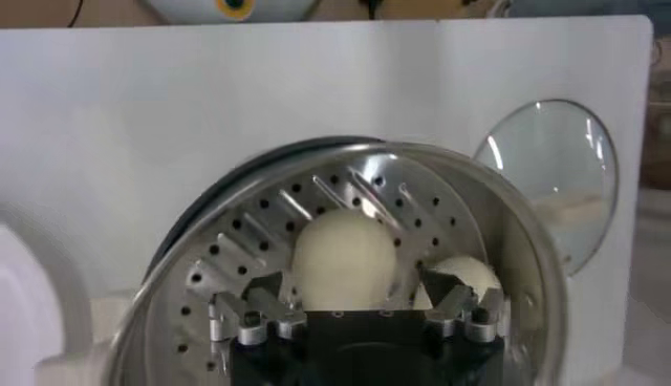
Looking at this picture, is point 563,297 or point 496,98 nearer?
point 563,297

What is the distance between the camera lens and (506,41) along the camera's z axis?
449 millimetres

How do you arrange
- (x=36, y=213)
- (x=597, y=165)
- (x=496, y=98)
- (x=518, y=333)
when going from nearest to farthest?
(x=518, y=333) → (x=36, y=213) → (x=496, y=98) → (x=597, y=165)

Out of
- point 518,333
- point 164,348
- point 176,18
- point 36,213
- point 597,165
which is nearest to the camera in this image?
point 164,348

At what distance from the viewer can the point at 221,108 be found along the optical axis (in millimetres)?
357

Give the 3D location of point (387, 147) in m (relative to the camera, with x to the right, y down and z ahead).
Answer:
(0.026, -0.027, 0.182)

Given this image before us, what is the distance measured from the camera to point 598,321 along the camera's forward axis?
0.60m

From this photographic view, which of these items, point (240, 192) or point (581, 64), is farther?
point (581, 64)

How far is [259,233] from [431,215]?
0.448 feet

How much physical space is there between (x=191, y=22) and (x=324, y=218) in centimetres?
76.5

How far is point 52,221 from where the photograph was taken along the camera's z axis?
32.9cm

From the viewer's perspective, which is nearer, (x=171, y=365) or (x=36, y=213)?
(x=171, y=365)

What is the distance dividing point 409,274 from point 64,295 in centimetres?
33.1

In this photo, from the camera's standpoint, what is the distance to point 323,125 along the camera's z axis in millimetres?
394

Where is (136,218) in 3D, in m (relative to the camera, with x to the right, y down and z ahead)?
(-0.206, 0.020, 0.351)

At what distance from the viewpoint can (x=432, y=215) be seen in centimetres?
28.0

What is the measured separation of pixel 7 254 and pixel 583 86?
0.71m

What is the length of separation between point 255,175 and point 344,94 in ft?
0.73

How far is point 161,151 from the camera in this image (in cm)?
34.7

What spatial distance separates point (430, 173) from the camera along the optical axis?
27.0 centimetres

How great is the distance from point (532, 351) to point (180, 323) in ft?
0.86

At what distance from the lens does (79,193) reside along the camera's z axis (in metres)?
0.33

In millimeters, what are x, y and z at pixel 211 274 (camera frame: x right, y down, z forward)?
(-86, 51, 235)
